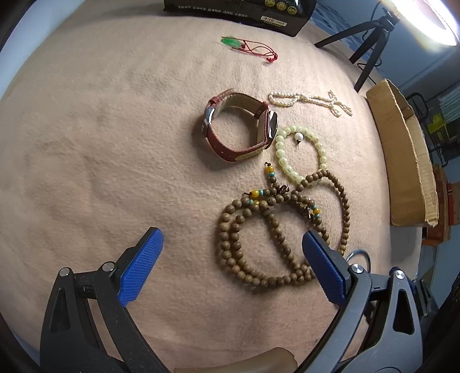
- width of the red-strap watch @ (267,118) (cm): 5
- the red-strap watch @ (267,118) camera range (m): 0.13
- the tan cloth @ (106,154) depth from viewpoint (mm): 112
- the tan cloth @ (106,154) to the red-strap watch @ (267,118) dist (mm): 130
